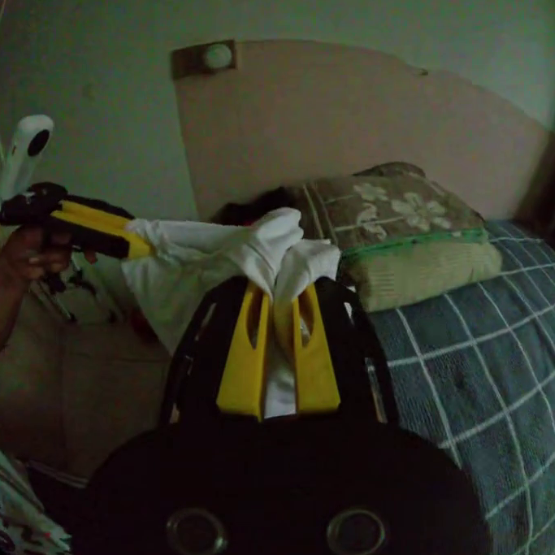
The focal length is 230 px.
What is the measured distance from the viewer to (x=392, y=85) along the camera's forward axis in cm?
48.5

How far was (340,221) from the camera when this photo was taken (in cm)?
51.4

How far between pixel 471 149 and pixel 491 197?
0.300 metres

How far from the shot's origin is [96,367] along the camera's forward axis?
3.957 feet

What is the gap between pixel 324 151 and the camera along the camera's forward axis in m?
0.637

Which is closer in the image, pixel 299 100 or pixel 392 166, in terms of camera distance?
pixel 299 100

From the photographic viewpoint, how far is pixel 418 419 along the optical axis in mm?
316

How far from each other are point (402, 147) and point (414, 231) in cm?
36.9

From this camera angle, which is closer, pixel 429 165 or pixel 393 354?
pixel 393 354

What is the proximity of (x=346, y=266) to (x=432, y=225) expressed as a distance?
0.255 m

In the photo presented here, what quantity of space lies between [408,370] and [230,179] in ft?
2.335

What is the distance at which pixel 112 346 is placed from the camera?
131.8 cm

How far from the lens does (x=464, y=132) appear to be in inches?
21.79

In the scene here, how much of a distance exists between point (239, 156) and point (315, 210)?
30.3cm

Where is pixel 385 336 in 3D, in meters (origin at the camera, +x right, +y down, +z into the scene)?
(0.230, 0.126, 0.447)

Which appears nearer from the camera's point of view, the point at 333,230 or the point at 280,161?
the point at 333,230

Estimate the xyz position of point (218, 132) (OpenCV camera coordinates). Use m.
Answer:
(-0.180, -0.422, 0.583)

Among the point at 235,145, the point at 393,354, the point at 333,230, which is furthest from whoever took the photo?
the point at 235,145

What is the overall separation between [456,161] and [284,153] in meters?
0.656

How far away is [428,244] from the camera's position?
1.548ft

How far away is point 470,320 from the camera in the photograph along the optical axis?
0.452 metres

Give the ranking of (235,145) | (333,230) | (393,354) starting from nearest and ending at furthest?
(393,354) < (333,230) < (235,145)

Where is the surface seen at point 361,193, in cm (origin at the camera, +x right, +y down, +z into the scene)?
(22.1, -22.2, 55.7)
